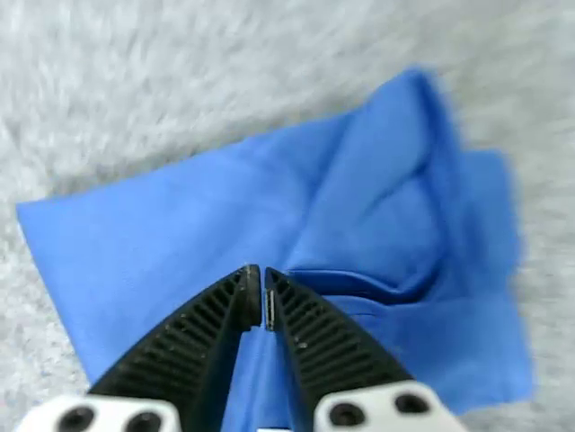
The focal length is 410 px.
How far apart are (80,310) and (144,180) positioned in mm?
61

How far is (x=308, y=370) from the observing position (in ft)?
0.280

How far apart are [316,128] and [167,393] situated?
111mm

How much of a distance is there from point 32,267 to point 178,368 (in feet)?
0.408

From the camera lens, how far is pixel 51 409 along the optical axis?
2.82 inches

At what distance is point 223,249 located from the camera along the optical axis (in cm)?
16.5

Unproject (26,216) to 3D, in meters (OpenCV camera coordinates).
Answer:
(-0.101, 0.002, 0.165)

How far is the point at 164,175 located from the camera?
164 millimetres

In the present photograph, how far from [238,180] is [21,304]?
0.112 meters

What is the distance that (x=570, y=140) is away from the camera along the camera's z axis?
0.165m

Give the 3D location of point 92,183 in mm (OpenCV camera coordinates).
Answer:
(-77, -12, 171)

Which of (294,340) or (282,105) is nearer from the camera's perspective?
(294,340)

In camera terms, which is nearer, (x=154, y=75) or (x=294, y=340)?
(x=294, y=340)

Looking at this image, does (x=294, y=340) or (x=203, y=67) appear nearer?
(x=294, y=340)

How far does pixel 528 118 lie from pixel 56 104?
0.614ft

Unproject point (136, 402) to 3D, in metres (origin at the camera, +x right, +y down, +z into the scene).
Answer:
(-0.025, 0.034, 0.073)

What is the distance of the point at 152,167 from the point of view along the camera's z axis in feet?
0.562

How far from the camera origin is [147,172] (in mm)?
171

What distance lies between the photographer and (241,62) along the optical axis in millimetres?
162

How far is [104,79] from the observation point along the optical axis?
16.3cm
